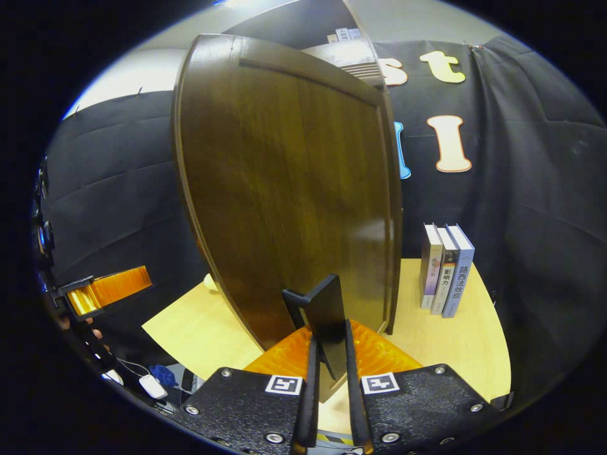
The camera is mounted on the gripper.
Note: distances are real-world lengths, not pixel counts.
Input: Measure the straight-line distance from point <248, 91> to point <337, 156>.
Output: ~9.1 cm
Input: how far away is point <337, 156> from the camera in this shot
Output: ~15.2 cm
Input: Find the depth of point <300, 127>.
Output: ~12.1 cm
